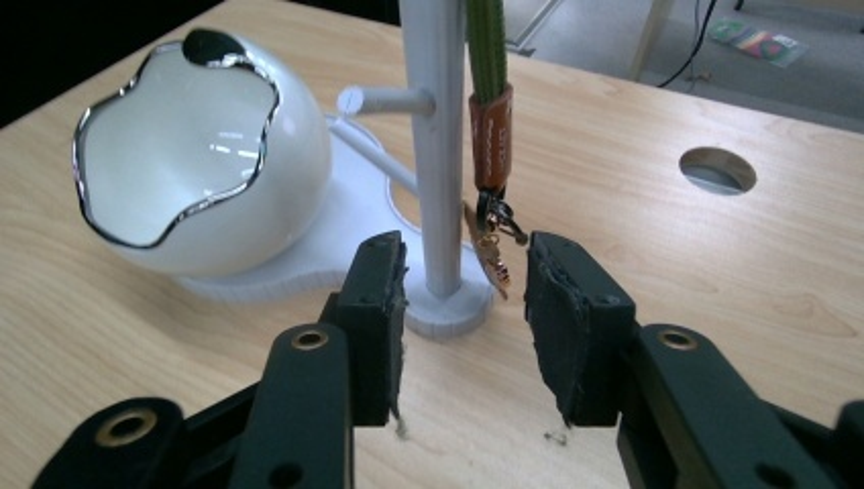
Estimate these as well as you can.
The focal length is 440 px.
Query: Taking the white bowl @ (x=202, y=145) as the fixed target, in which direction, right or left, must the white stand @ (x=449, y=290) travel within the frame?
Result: Left.
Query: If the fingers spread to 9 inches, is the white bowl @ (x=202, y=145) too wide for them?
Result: No.
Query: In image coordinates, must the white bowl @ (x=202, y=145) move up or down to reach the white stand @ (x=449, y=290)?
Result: Down.
